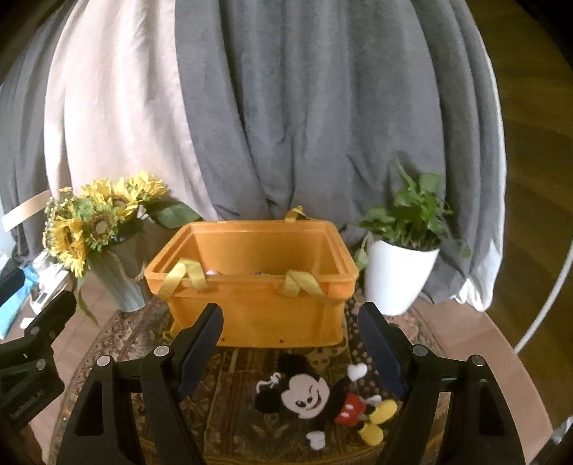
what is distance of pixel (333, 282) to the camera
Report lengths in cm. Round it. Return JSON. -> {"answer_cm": 26}
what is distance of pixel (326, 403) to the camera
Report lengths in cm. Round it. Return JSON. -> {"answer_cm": 20}
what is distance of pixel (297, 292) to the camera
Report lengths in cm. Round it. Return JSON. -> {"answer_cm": 26}
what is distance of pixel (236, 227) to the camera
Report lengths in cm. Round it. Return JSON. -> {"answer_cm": 42}
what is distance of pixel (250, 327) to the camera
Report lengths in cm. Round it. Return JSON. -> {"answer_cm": 31}
